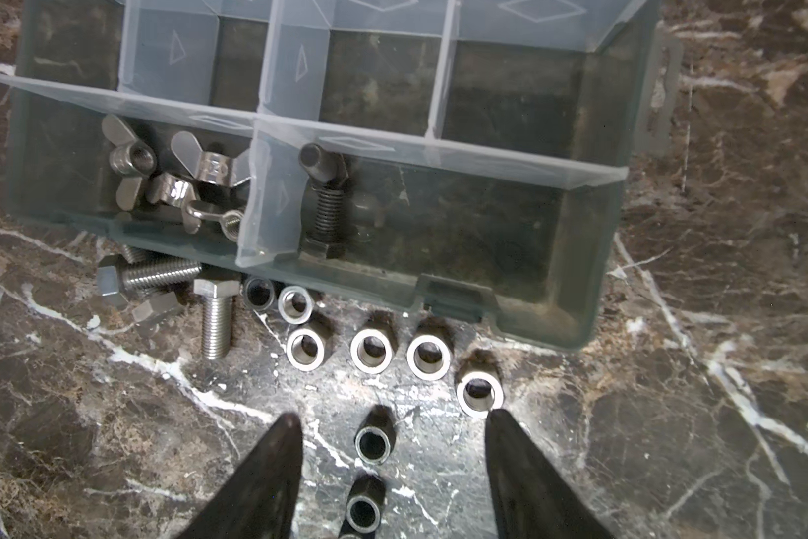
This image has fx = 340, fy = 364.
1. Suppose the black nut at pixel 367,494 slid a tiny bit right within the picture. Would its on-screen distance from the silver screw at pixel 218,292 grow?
yes
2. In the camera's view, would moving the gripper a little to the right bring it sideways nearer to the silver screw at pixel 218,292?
no
